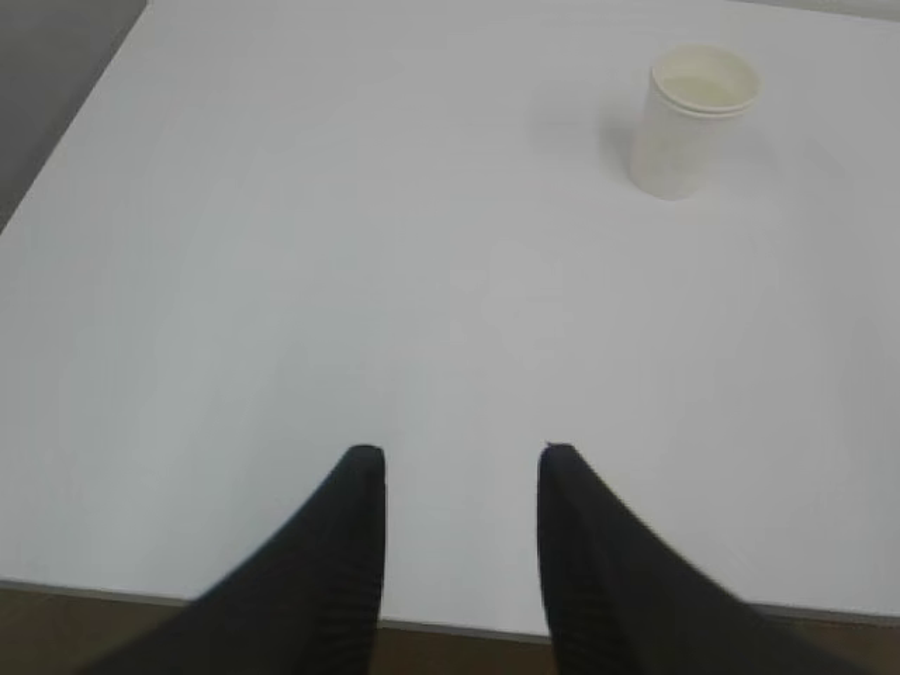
To center the paper cup on the gripper's axis, what sideways and vertical motion is required? Answer in a sentence. -> To line the gripper up with the paper cup, it should move 16.8 centimetres to the right and 4.9 centimetres up.
How far should the end effector advance along its axis to be level with the paper cup? Answer in a sentence. -> The forward distance from the fingertips along the tool axis to the paper cup is 39.6 centimetres.
